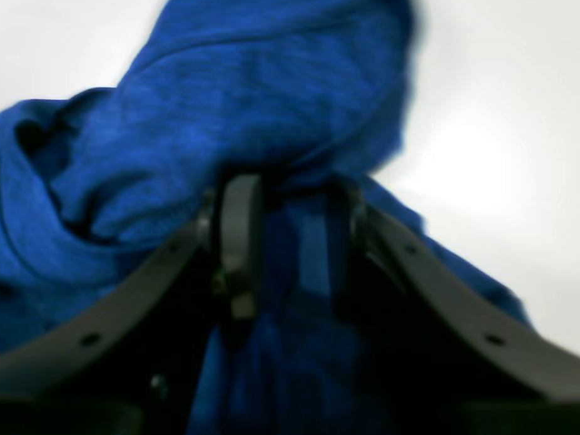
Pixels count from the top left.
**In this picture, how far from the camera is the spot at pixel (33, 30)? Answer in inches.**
6.6 in

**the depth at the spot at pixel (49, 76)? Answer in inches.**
6.6 in

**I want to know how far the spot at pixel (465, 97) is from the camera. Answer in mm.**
116 mm

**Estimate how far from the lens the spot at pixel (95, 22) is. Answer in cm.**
15.7 cm

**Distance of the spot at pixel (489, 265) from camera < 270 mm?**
yep

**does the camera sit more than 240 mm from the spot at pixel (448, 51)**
nope

